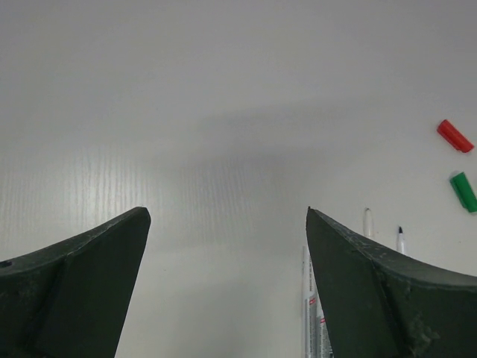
The sideways correction needed to align the end effector with the green cap at x=459, y=182 is 0.226 meters to the right.
From the viewpoint of this photo, the green cap at x=459, y=182 is 0.297 meters away.
The approach-axis offset between the TCP and the red pen cap at x=446, y=130 is 0.168 meters.
The horizontal offset in the image from the tool tip to the red pen cap at x=446, y=130 is 0.226 meters to the right.
